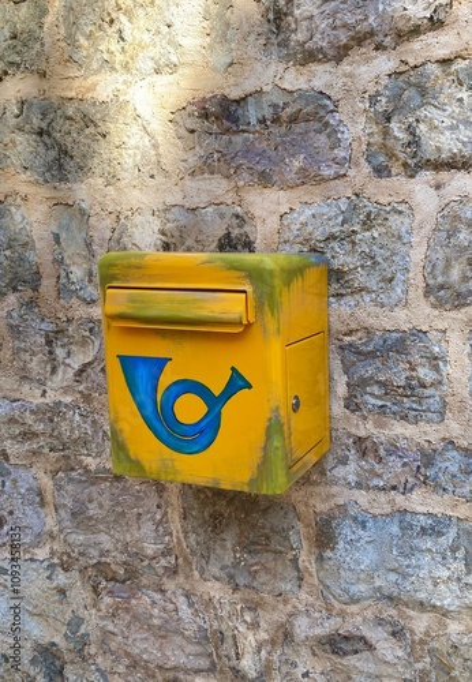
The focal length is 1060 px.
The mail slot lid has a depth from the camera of 1.87 m.
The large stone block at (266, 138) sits 2.04 m from the camera.
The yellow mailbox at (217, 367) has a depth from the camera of 1.87 m.
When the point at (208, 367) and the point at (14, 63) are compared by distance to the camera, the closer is the point at (208, 367).
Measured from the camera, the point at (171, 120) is 2.11 m away.
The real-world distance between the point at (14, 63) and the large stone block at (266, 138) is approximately 0.58 m.
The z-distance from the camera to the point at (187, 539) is 2.26 m.
